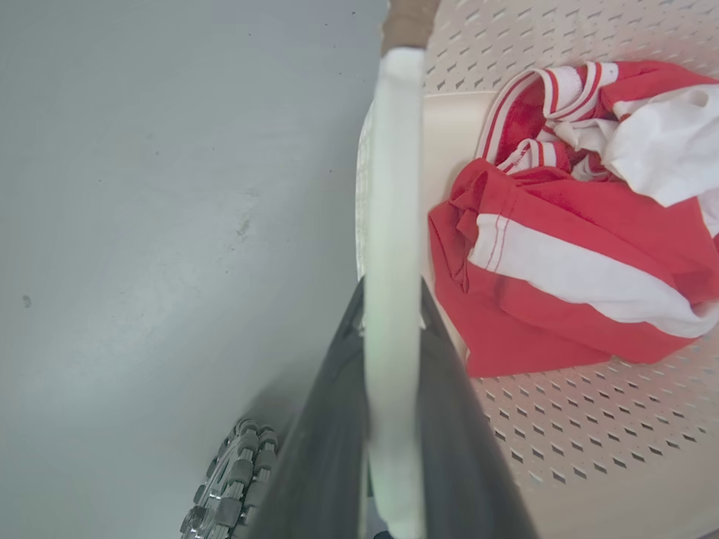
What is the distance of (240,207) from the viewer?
0.415 m

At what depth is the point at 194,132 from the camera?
40.2 centimetres

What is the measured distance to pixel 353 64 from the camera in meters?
0.394

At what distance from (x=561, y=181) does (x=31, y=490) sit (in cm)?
61.0

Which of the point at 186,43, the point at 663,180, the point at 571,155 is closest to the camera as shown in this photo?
the point at 663,180

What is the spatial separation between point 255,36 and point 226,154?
0.421ft

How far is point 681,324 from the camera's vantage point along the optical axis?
22.9 centimetres

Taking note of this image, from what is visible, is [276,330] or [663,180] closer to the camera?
[663,180]

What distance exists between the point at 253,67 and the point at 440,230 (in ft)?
0.936

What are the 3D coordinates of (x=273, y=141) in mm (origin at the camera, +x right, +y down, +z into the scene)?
(-92, -139, 405)

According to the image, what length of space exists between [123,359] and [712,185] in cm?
56.2

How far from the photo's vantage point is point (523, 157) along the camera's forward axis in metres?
0.252

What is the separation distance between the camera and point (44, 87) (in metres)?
0.388

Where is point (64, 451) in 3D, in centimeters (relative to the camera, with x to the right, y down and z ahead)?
(-33.9, 21.1, 45.2)

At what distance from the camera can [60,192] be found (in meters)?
0.406

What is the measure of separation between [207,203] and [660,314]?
0.421 m

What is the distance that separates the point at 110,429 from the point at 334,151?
410 millimetres

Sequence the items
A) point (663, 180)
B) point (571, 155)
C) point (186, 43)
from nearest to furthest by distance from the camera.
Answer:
point (663, 180), point (571, 155), point (186, 43)

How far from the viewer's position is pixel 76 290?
1.379ft

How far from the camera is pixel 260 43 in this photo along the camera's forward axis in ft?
1.288

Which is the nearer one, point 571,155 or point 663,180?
point 663,180

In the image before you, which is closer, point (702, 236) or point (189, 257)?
point (702, 236)

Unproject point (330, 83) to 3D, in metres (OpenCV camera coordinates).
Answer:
(-0.031, -0.201, 0.395)
